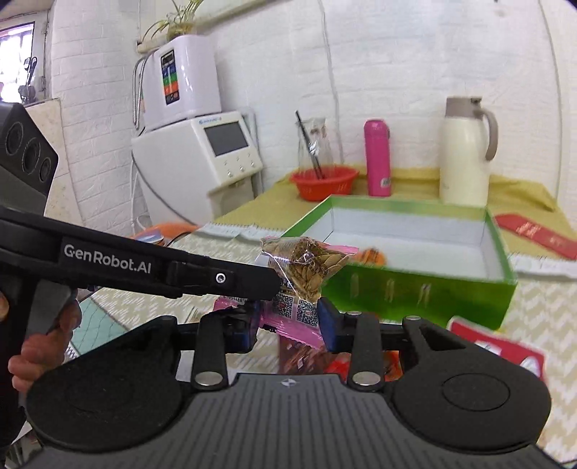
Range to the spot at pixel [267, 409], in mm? Approx. 46 mm
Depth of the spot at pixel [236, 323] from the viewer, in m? Approx. 0.099 m
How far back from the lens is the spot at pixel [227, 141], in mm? Approx. 766 mm
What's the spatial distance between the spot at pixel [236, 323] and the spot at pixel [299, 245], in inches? Approx. 2.6 in
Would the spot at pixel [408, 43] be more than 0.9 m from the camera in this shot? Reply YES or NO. NO
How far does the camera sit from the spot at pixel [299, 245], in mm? Approx. 153 mm
